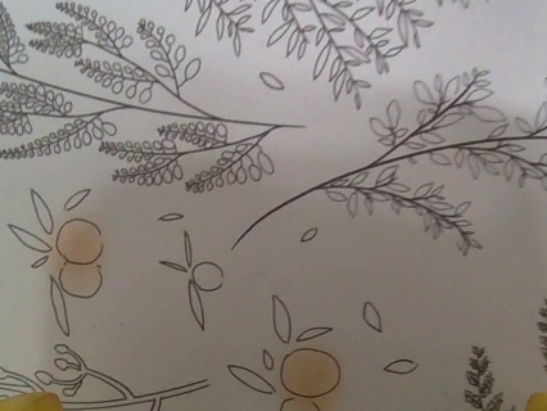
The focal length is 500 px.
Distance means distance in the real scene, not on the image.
distance from the spot at 23,352 to the spot at 401,285? A rough figure will do. The distance separating the spot at 23,352 and the spot at 401,285 is roughly 0.08 metres.
depth of the spot at 401,285
A rough figure will do. The range from the camera to the spot at 401,285 is 0.10 metres.
Can you tell how far the spot at 478,225 is from the camera? A rough figure will do. The spot at 478,225 is at a depth of 0.10 metres.
